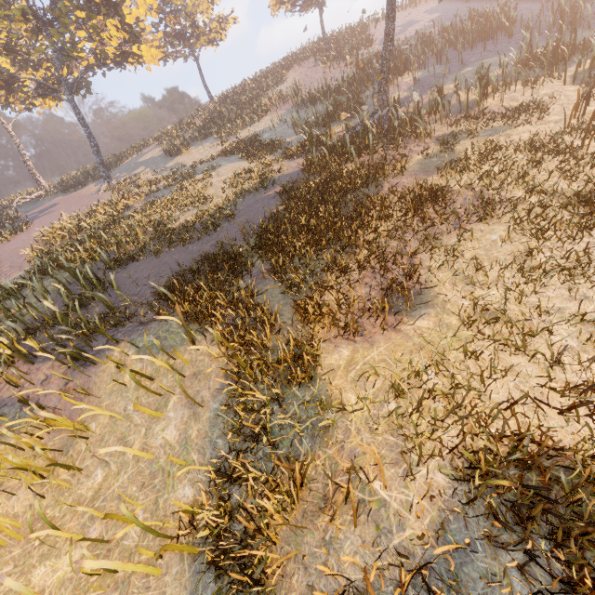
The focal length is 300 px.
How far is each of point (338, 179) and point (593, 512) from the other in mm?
10014

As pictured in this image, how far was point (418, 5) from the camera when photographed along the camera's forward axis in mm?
34688

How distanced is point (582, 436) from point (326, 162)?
38.6 ft

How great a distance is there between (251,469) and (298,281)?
13.0ft

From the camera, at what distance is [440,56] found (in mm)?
17562

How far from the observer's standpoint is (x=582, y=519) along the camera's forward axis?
2.81 metres

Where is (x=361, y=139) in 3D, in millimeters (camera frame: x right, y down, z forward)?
(2739, -6778, 12797)

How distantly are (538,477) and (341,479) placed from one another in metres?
2.11

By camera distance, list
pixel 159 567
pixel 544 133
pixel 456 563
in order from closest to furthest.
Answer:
pixel 456 563 → pixel 159 567 → pixel 544 133

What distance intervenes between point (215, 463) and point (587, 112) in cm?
1374

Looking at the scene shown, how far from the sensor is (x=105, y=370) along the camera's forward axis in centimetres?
705

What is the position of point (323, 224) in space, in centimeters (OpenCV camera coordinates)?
(74, -210, 858)

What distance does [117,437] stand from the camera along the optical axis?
5.94 metres

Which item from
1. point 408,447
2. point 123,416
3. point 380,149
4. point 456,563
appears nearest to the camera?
point 456,563

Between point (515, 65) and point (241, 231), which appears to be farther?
point (515, 65)

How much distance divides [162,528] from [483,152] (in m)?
11.6

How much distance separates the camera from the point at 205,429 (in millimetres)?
5309

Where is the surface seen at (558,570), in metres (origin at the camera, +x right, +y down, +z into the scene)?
(2.19, 2.29, 2.50)

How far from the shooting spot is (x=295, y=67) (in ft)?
112

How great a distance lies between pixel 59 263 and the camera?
12844 millimetres

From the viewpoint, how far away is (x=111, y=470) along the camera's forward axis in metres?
5.54

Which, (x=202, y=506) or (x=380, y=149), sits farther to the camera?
(x=380, y=149)
